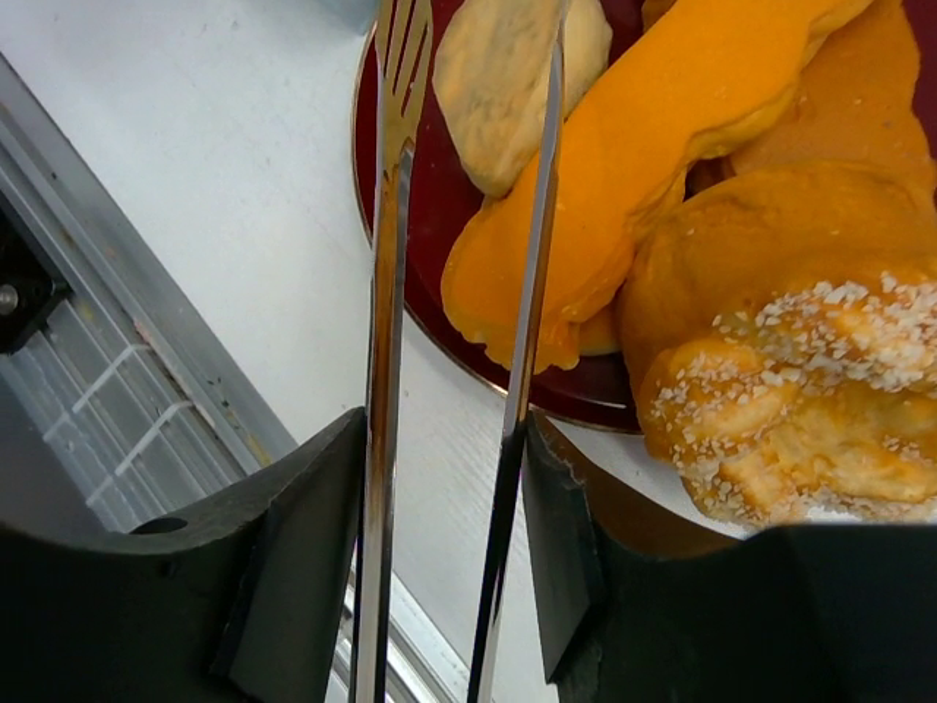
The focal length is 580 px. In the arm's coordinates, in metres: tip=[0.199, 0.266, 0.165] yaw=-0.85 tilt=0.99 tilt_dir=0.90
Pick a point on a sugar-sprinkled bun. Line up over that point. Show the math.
Sugar-sprinkled bun: pixel (779, 299)
Going straight down, the gripper lands at: (530, 414)
Error right in the picture ≈ 0.085 m
Error up in the picture ≈ 0.033 m
Picture right, in the arm's axes = (cos(yaw), sin(yaw)) = (cos(-0.85), sin(-0.85)) = (0.660, -0.751)
Picture up, in the arm's axes = (-sin(yaw), cos(yaw)) = (0.751, 0.660)
Move = error right · picture right + error up · picture up = 0.085 · (0.660, -0.751) + 0.033 · (0.751, 0.660) = (0.081, -0.042) m
Goal = tip + move = (0.199, 0.266) + (0.081, -0.042) = (0.280, 0.224) m
Length of the move = √(0.081² + (-0.042)²) = 0.091 m
Lined up before the move (within 0.02 m)? 0.091 ≥ 0.02, so no
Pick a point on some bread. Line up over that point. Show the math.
Bread: pixel (492, 57)
Going straight down, the gripper lands at: (530, 414)
Error right in the picture ≈ -0.008 m
Error up in the picture ≈ 0.156 m
Picture right, in the arm's axes = (cos(yaw), sin(yaw)) = (cos(-0.85), sin(-0.85)) = (0.660, -0.751)
Picture up, in the arm's axes = (-sin(yaw), cos(yaw)) = (0.751, 0.660)
Move = error right · picture right + error up · picture up = -0.008 · (0.660, -0.751) + 0.156 · (0.751, 0.660) = (0.112, 0.109) m
Goal = tip + move = (0.199, 0.266) + (0.112, 0.109) = (0.311, 0.375) m
Length of the move = √(0.112² + 0.109²) = 0.156 m
Lined up before the move (within 0.02 m)? 0.156 ≥ 0.02, so no
